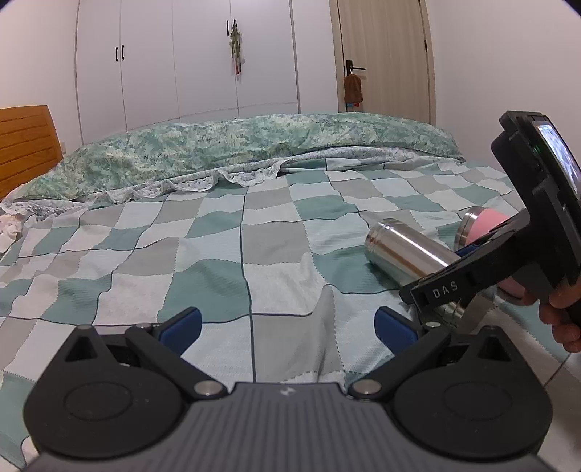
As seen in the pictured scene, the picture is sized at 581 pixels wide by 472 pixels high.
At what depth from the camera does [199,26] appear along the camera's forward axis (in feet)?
4.690

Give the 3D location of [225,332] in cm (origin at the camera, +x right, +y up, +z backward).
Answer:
(-6.0, -8.5, -24.1)

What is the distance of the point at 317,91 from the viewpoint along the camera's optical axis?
1.805 metres

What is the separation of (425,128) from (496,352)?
1.100 meters

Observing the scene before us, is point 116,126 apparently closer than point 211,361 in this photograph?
No

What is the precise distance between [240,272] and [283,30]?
200.7 centimetres

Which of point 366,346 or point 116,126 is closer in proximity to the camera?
point 366,346

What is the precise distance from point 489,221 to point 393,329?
246 mm

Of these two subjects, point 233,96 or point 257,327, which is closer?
point 257,327

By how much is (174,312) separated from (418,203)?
1.647ft

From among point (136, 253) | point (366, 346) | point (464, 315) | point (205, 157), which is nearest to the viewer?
point (366, 346)

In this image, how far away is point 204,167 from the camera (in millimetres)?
767

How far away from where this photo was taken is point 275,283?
306 mm

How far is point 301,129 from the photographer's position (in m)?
0.815

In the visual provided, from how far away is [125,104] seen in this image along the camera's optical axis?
158.8 centimetres

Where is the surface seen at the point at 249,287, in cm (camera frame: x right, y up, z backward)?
(-4.5, -5.0, -29.9)

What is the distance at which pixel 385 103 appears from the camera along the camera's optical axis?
191.2cm

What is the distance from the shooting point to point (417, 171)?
72.4 centimetres

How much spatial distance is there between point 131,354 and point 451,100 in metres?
2.548

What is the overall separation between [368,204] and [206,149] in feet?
1.852

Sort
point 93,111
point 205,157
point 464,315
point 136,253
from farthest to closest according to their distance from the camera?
point 93,111, point 205,157, point 136,253, point 464,315

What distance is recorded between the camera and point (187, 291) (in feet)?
0.990

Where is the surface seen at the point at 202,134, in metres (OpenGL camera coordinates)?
(-0.304, 0.376, -0.864)
